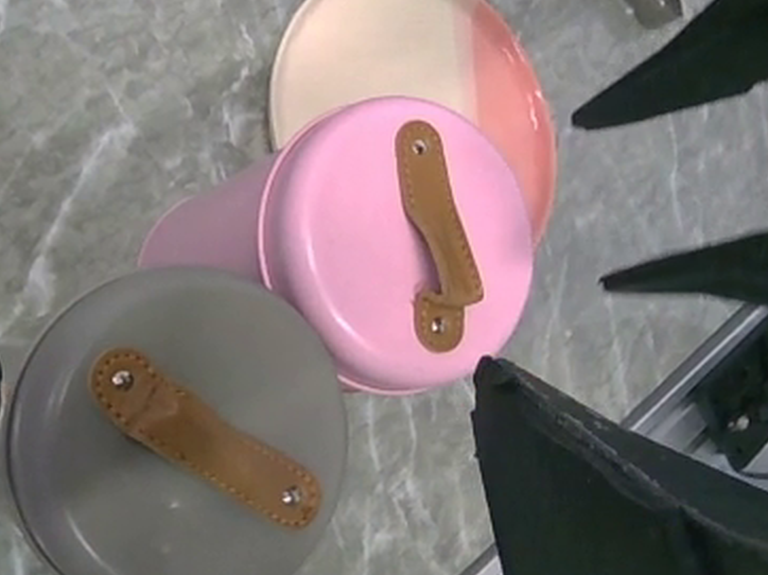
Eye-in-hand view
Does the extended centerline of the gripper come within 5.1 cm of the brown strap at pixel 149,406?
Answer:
no
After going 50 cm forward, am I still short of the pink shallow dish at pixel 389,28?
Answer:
no
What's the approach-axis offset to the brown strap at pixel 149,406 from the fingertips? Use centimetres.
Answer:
3.5 cm
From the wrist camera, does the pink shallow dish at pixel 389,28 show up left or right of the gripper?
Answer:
right
